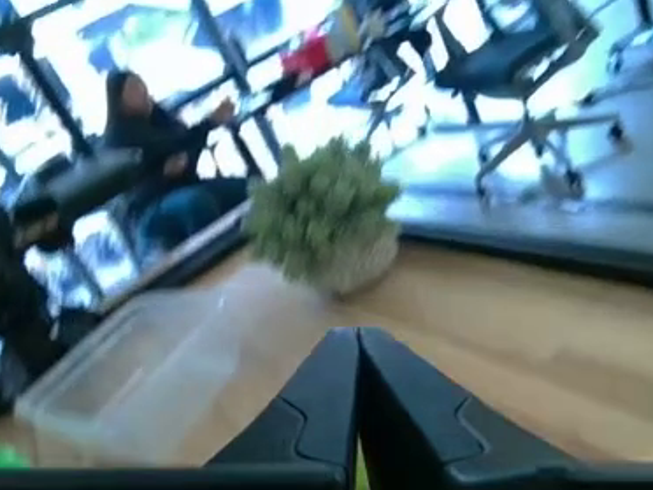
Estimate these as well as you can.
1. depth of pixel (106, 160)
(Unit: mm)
1207
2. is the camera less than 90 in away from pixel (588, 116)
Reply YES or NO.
NO
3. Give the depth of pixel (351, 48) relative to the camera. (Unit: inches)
123.9
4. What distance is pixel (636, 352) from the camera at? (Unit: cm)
34.2
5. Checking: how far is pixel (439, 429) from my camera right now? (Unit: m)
0.066
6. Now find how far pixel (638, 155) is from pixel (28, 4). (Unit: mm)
3149
